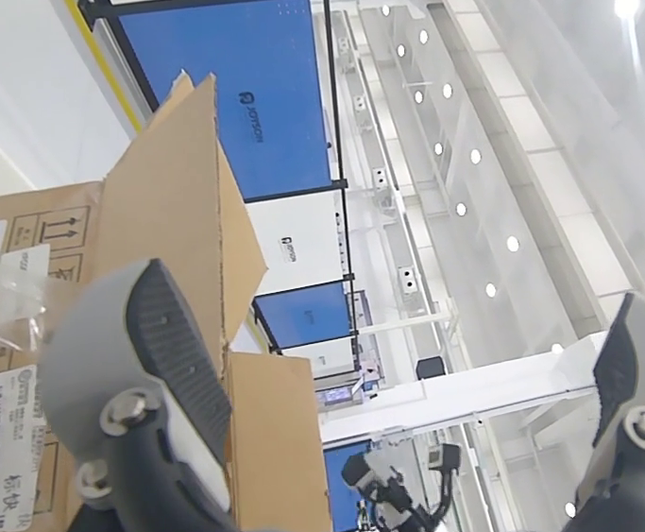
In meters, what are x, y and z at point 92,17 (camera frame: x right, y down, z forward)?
(-1.065, -1.149, 2.224)

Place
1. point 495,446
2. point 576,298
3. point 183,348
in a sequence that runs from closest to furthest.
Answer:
1. point 183,348
2. point 576,298
3. point 495,446

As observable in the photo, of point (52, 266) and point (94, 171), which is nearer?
point (52, 266)

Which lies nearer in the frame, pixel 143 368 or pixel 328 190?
pixel 143 368

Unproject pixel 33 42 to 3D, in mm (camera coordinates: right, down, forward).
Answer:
(-1066, -826, 1794)

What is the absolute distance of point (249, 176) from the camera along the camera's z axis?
318.0cm

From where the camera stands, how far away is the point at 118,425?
8.1 cm

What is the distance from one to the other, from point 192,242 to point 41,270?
0.13 metres

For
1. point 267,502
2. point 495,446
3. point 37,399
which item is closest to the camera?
point 37,399

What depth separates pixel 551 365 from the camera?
16.594ft

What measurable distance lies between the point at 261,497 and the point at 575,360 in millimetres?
5398

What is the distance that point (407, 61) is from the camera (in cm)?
748.0

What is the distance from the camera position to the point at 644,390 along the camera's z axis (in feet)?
0.27

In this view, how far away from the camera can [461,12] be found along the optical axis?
5994 millimetres

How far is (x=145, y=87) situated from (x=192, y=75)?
0.845 ft

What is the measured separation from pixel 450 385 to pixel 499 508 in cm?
200.8

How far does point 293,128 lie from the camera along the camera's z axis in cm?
286.9

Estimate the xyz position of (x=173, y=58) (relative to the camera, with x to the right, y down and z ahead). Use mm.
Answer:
(-761, -1066, 2435)

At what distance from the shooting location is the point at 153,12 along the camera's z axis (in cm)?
224.3

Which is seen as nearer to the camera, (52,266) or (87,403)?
(87,403)

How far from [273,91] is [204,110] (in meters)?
2.55

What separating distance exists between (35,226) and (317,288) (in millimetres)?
4124

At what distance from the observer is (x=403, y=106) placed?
7.50 m
